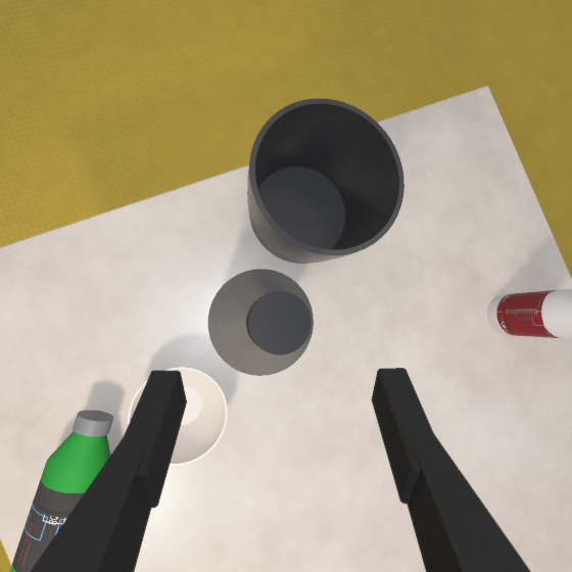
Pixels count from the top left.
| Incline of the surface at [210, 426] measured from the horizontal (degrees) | 57 |
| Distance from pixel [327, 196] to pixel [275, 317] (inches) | 10.6 |
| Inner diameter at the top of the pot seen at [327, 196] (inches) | 5.0 |
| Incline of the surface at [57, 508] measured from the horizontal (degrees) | 1 |
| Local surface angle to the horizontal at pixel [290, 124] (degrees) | 87 |
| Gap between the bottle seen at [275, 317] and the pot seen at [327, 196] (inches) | 1.3 |
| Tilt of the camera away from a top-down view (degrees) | 13 |
